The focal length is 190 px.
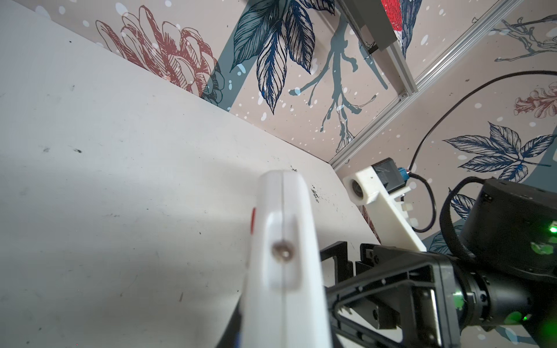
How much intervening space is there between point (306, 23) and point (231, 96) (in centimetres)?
26.4

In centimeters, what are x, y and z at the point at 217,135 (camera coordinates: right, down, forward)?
(-13.2, -7.1, 43.1)

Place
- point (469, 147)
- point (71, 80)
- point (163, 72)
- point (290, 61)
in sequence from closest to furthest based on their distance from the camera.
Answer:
point (71, 80) → point (163, 72) → point (290, 61) → point (469, 147)

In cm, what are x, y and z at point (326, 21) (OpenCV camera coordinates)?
(13.0, -36.9, 51.8)

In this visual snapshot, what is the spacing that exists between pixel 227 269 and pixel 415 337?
200 mm

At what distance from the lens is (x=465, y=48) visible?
673 millimetres

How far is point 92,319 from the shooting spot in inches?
6.00

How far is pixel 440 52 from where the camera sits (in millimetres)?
698

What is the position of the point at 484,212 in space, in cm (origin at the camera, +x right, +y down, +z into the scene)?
(18.0, 3.5, 17.0)

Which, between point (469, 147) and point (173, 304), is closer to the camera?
point (173, 304)

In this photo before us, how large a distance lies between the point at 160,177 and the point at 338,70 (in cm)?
59.0

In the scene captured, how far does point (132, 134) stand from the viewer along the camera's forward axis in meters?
0.28

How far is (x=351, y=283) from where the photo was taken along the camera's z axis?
130mm

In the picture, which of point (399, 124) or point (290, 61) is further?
point (399, 124)

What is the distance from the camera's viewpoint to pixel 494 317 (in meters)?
0.16

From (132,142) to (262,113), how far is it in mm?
415

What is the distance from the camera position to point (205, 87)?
518 mm

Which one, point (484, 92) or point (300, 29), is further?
point (484, 92)

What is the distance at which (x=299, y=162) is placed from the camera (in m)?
0.66

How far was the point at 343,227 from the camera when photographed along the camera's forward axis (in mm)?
568

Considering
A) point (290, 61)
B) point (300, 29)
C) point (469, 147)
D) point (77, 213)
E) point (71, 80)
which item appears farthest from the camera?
point (469, 147)

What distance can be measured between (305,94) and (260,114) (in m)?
0.16

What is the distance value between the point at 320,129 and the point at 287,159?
0.836 feet
